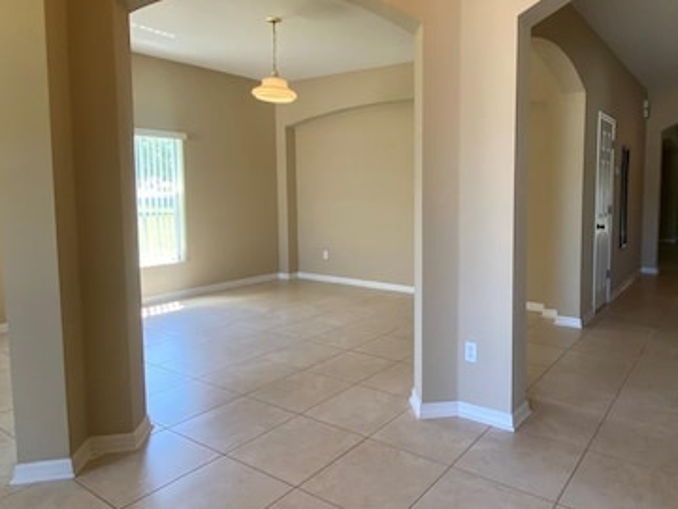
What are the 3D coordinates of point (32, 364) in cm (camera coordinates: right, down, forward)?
(-138, 50, 254)

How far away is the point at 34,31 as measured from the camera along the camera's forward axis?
90.8 inches

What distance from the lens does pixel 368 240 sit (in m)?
6.82

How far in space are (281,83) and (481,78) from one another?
2.64 metres

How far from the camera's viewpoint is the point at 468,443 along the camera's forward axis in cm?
257

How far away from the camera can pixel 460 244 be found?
2751 mm

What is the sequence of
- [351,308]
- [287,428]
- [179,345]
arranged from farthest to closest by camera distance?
[351,308], [179,345], [287,428]

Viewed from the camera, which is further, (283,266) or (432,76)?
(283,266)

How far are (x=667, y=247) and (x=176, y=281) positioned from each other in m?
9.98

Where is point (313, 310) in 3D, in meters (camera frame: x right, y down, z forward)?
(-0.23, 0.63, 5.72)

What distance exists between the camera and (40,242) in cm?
244

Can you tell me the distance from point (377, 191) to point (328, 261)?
142 cm

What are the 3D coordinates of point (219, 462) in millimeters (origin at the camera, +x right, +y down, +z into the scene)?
(-565, 1046, 2619)

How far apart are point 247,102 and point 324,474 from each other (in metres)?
5.72

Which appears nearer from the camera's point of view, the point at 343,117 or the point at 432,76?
the point at 432,76

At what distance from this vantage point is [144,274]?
6.16 m

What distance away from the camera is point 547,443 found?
2476mm

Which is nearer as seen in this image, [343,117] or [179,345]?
[179,345]

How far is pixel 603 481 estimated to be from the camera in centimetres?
211

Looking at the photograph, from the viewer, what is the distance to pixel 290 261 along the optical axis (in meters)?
7.70

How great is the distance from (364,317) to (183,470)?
292 cm

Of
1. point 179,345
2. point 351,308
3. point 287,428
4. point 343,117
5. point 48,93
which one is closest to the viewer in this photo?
point 48,93

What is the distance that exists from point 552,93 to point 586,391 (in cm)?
300
